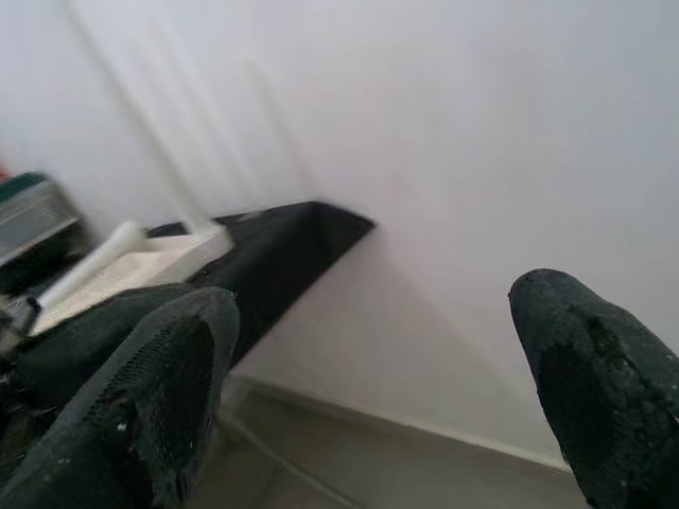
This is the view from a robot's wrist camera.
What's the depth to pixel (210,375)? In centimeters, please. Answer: 8 cm
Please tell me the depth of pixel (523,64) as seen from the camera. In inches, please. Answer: 17 in
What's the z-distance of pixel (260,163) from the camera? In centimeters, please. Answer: 74 cm
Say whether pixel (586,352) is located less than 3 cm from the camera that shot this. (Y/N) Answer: N
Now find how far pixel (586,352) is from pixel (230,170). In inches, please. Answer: 31 in
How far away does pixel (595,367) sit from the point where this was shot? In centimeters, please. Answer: 7 cm
